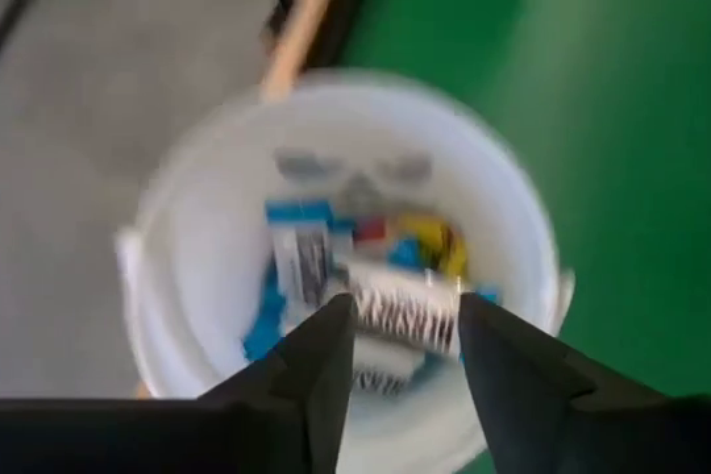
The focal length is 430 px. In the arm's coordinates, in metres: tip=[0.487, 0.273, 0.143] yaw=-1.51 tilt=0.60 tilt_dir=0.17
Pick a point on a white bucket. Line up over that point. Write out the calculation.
White bucket: at (353, 120)
Going straight down, the gripper lands at: (411, 329)
Gap right in the image: about -0.021 m
Gap up in the image: about 0.083 m
Image right, in the arm's axes = (cos(yaw), sin(yaw)) = (cos(-1.51), sin(-1.51)) = (0.061, -0.998)
Image up, in the arm's axes = (-sin(yaw), cos(yaw)) = (0.998, 0.061)
Move = gap right * image right + gap up * image up = -0.021 * (0.061, -0.998) + 0.083 * (0.998, 0.061) = (0.082, 0.026) m
New position = tip + move = (0.487, 0.273) + (0.082, 0.026) = (0.569, 0.299) m
Distance to move = sqrt(0.082^2 + 0.026^2) = 0.086 m
Lined up before the move (within 0.02 m)? 0.086 >= 0.02, so no
